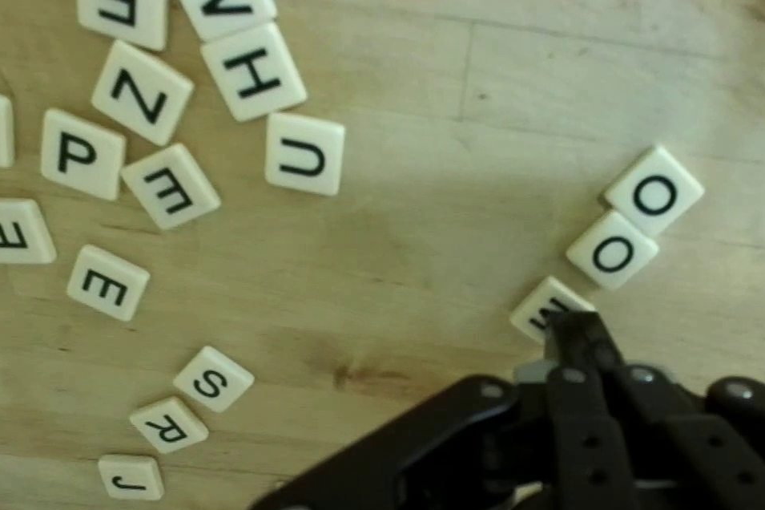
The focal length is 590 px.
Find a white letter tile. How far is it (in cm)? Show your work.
Position in the image: (536, 307)
Opposite edges: (528, 336), (573, 291)
Apparent size = √((573 - 528)² + (336 - 291)²) = 64 px
Physical size ≈ 2.0 cm
Depth = focal length × physical size / apparent size = 590 × 2.0 / 64 = 18.4 cm
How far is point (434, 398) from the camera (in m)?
0.118
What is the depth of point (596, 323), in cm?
15.7
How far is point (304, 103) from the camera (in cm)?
14.6
